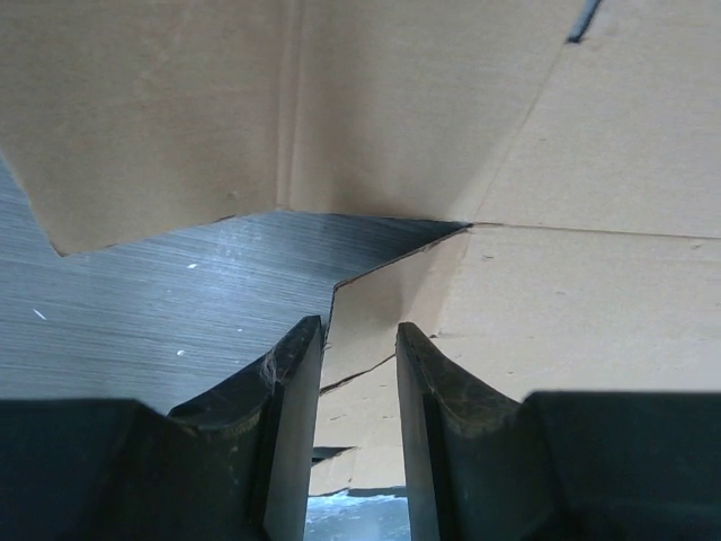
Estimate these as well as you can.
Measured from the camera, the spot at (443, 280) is 169 millimeters away.
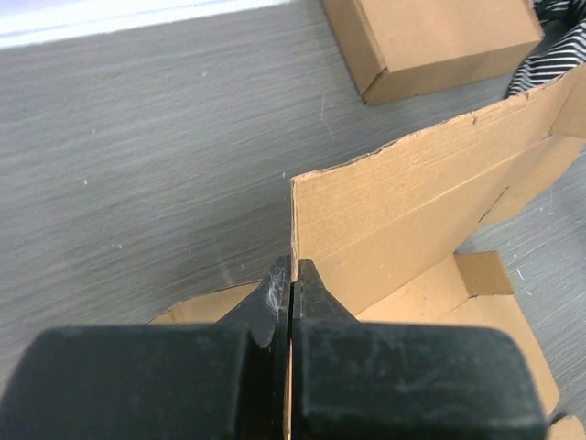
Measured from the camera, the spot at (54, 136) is 349 millimeters away.
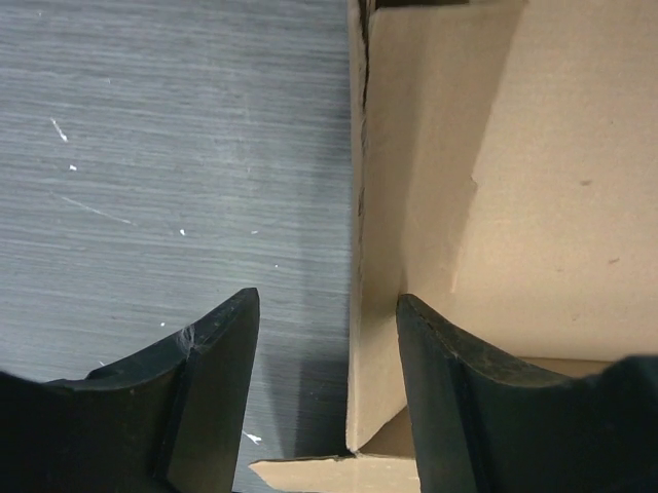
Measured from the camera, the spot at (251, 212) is 188 millimeters away.
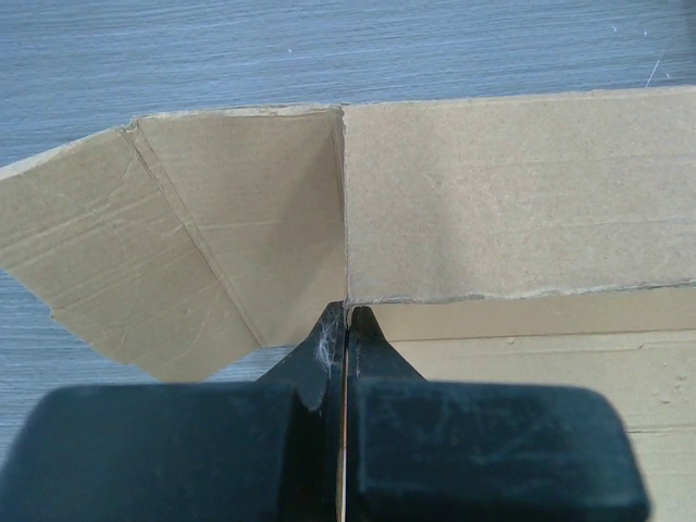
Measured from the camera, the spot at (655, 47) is 301 millimeters away.
